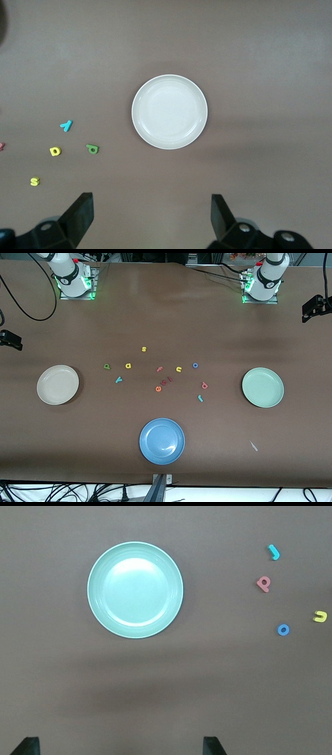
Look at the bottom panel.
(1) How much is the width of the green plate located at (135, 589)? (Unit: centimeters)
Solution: 19.8
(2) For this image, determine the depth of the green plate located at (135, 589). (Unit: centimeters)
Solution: 58.3
